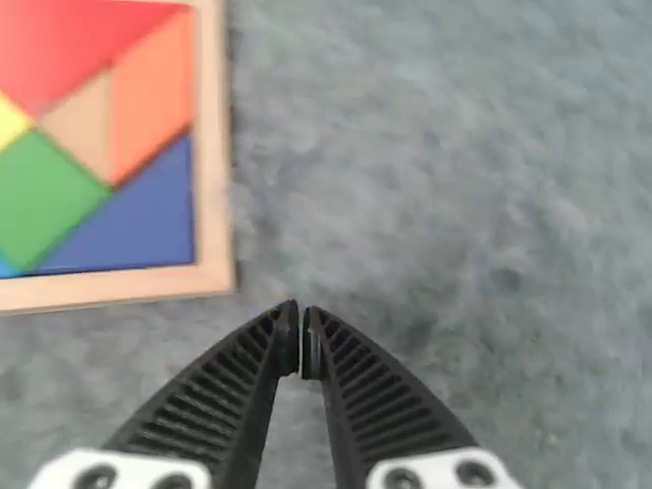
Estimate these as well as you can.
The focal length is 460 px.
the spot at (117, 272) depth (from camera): 0.14 m.
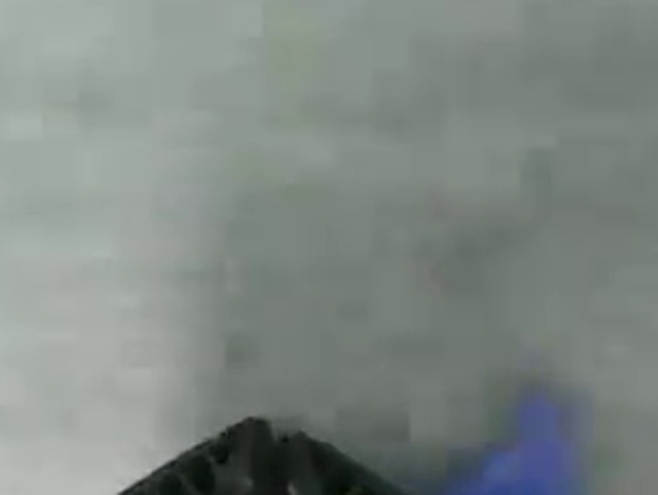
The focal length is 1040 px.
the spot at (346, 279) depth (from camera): 0.12 m.
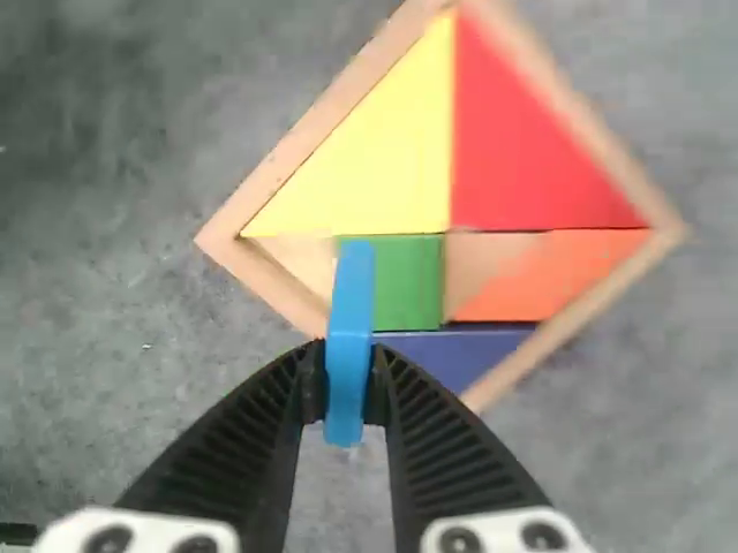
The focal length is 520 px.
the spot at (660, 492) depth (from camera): 0.23 m.
